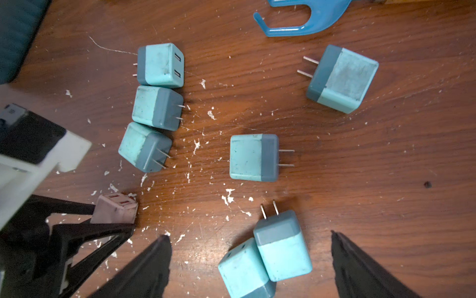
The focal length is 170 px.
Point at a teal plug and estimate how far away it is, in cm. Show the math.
Position in the image: (144, 147)
Edge pixels: (123, 138), (165, 158)
Size in the image = sqrt((165 - 123)^2 + (158 - 138)^2) = 47 px
Actual size ≈ 5.3 cm
Depth = focal length * actual size / size in the image = 170 * 5.3 / 47 = 19.2 cm
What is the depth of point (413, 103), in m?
0.153
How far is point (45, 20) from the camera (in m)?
0.278
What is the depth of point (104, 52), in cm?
24.5
